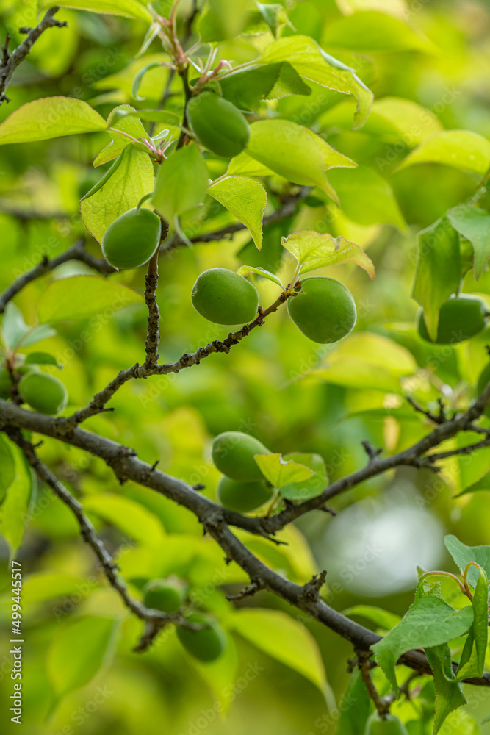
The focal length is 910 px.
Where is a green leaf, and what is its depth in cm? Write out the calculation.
Location: (437, 270)
Edge pixels: (430, 334), (444, 217)
Size in pixels = sqrt((444 - 430)^2 + (334 - 217)^2) = 118 px
Real size: about 6.0 cm
Depth = focal length * real size / size in pixels = 910 * 6.0 / 118 = 46.3 cm
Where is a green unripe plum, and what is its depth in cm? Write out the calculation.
Location: (323, 309)
Edge pixels: (300, 289), (348, 332)
Size in pixels = sqrt((348 - 300)^2 + (332 - 289)^2) = 64 px
Real size: about 2.8 cm
Depth = focal length * real size / size in pixels = 910 * 2.8 / 64 = 39.8 cm
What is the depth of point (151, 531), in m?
0.62
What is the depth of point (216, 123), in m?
0.34
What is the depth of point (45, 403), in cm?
50.4
